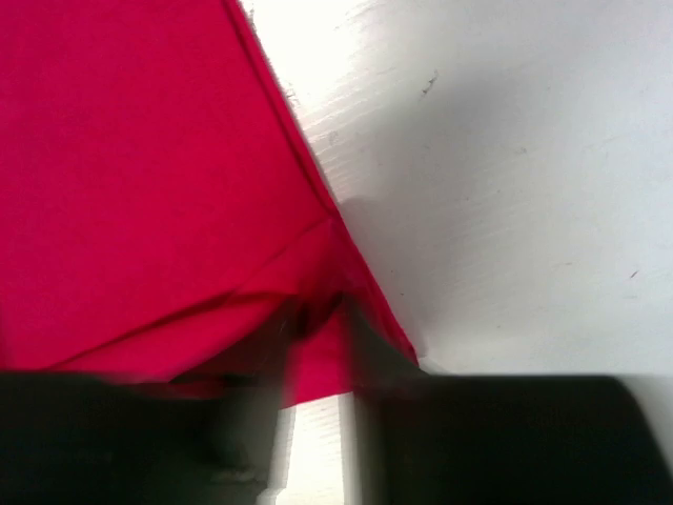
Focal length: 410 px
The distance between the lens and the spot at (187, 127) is 14.8 centimetres.
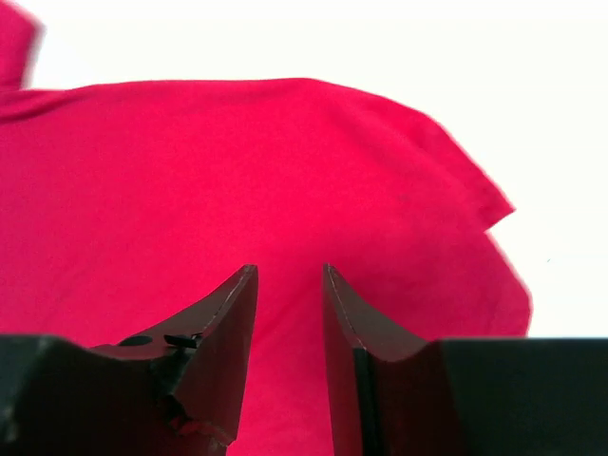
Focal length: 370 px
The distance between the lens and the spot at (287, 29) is 25.9 centimetres.
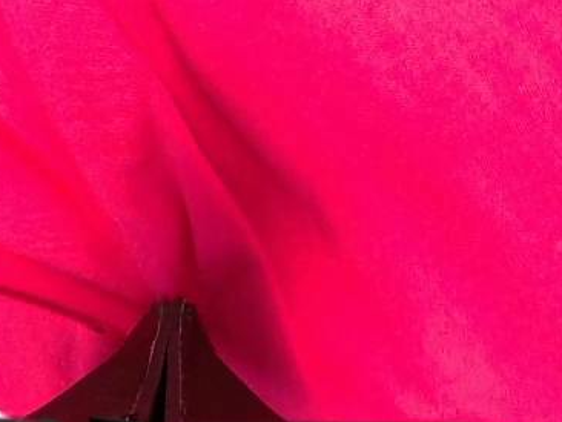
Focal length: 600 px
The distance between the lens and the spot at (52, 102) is 14.3 centimetres.
